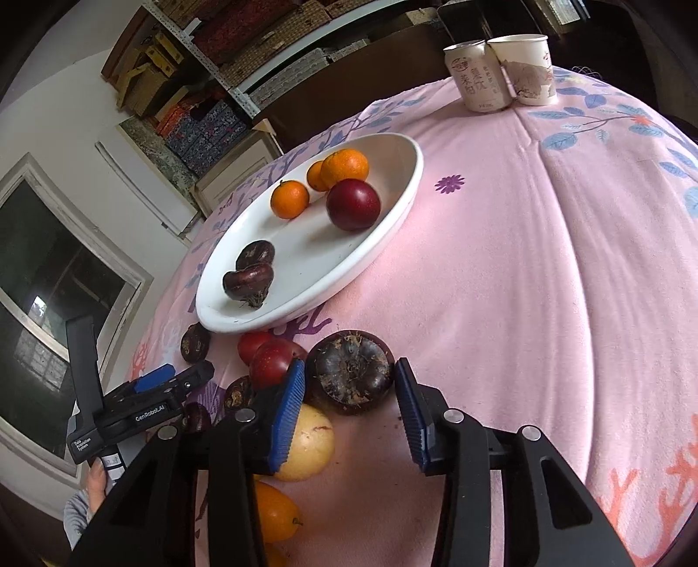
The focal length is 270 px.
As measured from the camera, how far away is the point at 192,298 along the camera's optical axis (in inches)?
14.23

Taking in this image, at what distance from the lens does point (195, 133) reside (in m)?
1.113

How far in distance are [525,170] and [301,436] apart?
0.736ft

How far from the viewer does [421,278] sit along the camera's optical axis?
0.157 meters

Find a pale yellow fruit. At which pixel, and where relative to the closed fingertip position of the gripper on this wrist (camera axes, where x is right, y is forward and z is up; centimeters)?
[308,443], offset (-2.1, -2.1, -3.0)

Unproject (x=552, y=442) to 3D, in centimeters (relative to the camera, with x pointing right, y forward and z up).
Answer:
(7.8, 7.1, -5.6)

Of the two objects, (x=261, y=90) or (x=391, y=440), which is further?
(x=261, y=90)

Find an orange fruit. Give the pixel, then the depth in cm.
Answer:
(275, 513), 9.2 cm

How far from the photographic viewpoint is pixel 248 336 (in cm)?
17.5

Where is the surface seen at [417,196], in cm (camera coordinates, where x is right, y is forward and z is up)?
(5.4, 20.4, 8.2)

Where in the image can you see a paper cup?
(530, 70)

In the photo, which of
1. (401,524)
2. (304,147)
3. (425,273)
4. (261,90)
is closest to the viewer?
(401,524)

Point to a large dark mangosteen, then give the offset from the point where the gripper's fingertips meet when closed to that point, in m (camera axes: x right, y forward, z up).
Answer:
(349,371), offset (-0.002, -0.012, 0.003)

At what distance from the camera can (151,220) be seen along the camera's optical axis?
3.668 ft

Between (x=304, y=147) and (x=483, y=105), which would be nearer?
(x=483, y=105)

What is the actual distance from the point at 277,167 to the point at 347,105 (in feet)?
2.205

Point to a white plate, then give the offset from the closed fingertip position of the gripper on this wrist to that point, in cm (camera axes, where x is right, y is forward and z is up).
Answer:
(393, 210), offset (2.3, 1.7, 8.6)

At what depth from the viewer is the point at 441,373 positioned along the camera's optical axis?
0.389 ft

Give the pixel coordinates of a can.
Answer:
(476, 74)

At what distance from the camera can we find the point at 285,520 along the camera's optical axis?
92mm

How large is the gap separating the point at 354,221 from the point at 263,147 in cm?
113.8

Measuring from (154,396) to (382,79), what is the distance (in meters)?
1.157

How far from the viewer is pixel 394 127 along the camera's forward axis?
323 mm
